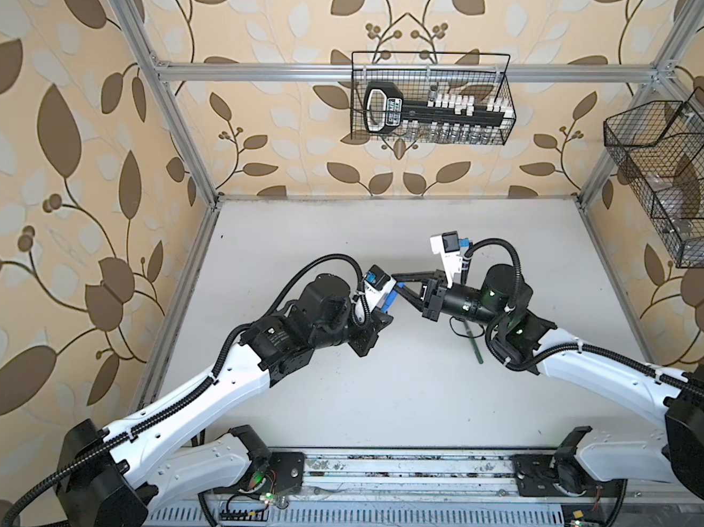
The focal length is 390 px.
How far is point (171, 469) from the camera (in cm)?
51.3
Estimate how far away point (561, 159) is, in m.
1.151
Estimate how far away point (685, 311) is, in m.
0.875
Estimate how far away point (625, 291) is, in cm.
106.7
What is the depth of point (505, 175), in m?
1.195
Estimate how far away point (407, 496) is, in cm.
73.2
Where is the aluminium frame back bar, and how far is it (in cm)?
(474, 72), 91.5 cm
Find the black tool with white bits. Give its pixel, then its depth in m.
(456, 106), 0.832 m
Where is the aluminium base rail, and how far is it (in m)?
(334, 490), 0.737 m
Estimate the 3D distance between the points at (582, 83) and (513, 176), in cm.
30.9
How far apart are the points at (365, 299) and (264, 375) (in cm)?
19.3
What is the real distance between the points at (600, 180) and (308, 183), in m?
0.886
